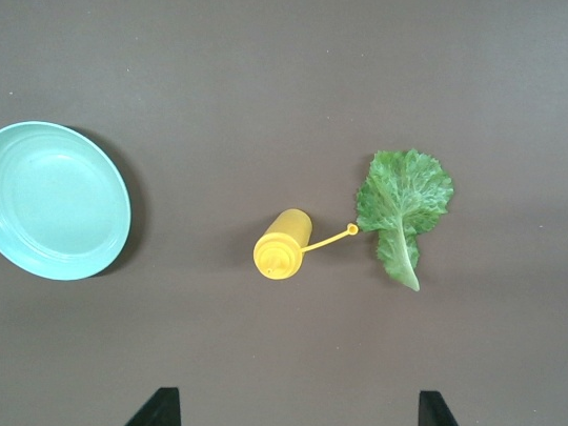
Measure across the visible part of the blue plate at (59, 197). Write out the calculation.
Real span ≈ 19.4 cm
Edges: (60, 126), (60, 279)
Span in pixels = 279 - 126 = 153 px
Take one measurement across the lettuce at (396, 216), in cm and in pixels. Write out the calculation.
Real span ≈ 13.7 cm
Edges: (381, 260), (419, 154)
Span in pixels = sqrt((419 - 381)^2 + (260 - 154)^2) = 113 px
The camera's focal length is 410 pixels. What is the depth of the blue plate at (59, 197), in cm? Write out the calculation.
Distance = focal length * real span / span in pixels = 410 * 19.4 / 153 = 52.0 cm
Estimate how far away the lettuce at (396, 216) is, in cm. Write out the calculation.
Distance = focal length * real span / span in pixels = 410 * 13.7 / 113 = 49.7 cm
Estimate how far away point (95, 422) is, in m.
0.62
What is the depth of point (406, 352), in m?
0.57
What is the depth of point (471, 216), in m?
0.52
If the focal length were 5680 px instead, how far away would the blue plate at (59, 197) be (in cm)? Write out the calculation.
Distance = focal length * real span / span in pixels = 5680 * 19.4 / 153 = 720.2 cm
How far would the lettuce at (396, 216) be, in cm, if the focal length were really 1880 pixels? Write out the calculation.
Distance = focal length * real span / span in pixels = 1880 * 13.7 / 113 = 227.9 cm
